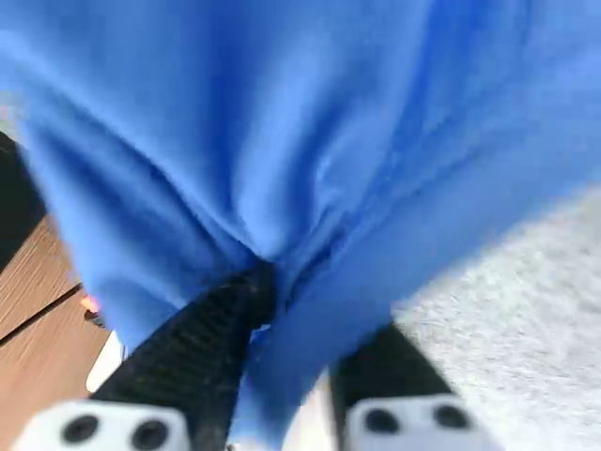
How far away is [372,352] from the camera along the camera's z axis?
0.312ft

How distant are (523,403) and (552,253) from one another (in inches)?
6.60

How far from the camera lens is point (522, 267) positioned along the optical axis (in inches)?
6.21

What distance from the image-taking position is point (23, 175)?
7.56 inches

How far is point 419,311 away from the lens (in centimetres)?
20.6

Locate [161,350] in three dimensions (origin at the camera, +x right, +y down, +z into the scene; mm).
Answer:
(-29, 28, 94)

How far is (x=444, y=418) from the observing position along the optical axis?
0.07 meters

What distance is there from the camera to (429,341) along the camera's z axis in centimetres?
23.0

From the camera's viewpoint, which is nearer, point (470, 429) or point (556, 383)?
point (470, 429)

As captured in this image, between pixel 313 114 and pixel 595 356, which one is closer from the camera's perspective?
pixel 313 114

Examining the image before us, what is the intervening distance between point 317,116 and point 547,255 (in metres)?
0.10

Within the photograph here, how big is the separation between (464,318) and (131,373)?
159 mm

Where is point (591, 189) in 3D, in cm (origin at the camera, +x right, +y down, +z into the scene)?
(8.1, -0.9, 11.7)

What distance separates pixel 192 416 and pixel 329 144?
0.232 feet

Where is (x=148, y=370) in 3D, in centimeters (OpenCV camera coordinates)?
(-3.0, 3.1, 8.8)

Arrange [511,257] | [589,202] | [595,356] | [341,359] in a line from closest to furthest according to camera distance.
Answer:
1. [341,359]
2. [589,202]
3. [511,257]
4. [595,356]

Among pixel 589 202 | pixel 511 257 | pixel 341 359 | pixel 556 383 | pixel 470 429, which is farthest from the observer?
pixel 556 383

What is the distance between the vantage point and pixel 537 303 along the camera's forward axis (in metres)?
0.17

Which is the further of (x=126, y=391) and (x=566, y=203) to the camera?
(x=566, y=203)

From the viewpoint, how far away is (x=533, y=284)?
0.540 feet

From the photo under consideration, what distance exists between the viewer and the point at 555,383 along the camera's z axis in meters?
0.23

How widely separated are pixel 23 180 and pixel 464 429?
201 mm

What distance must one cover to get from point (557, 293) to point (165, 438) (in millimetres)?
154
